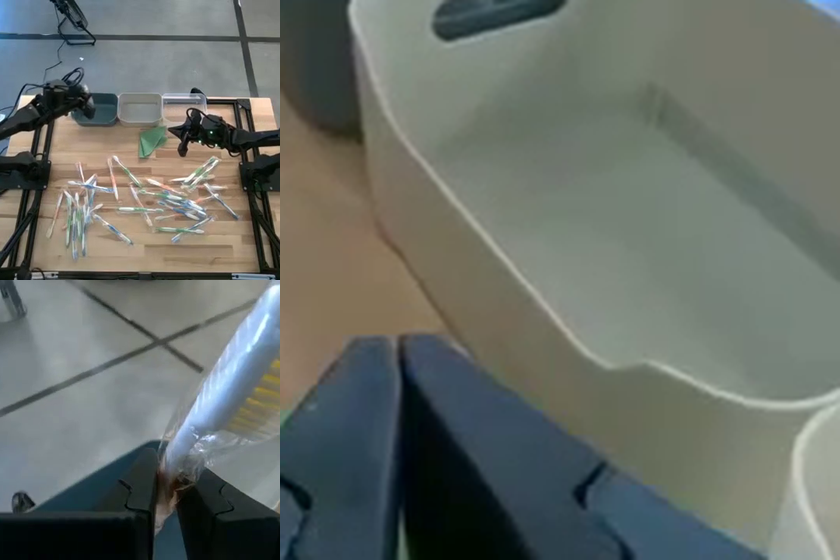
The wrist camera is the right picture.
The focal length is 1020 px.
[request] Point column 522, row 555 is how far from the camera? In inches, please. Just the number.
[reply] 2.5
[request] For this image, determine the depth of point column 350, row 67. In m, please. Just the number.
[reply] 0.357
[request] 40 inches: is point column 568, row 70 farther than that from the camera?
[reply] No.
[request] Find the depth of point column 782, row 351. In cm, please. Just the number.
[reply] 34.1
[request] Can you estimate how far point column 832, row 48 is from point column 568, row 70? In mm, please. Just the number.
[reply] 96
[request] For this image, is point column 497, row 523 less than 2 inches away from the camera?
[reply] No.
